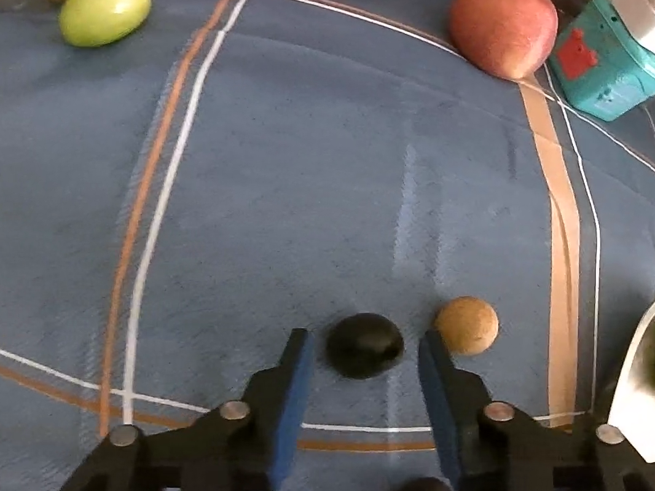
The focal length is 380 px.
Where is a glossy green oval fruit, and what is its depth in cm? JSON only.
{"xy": [105, 7], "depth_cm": 12.2}
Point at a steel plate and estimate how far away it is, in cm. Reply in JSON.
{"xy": [642, 361], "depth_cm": 20.3}
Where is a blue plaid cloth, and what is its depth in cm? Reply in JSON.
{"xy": [264, 176], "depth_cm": 15.0}
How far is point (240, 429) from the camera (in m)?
0.072
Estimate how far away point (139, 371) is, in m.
0.111
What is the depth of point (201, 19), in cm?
16.3
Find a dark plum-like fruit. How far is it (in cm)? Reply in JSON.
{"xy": [365, 345], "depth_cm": 12.4}
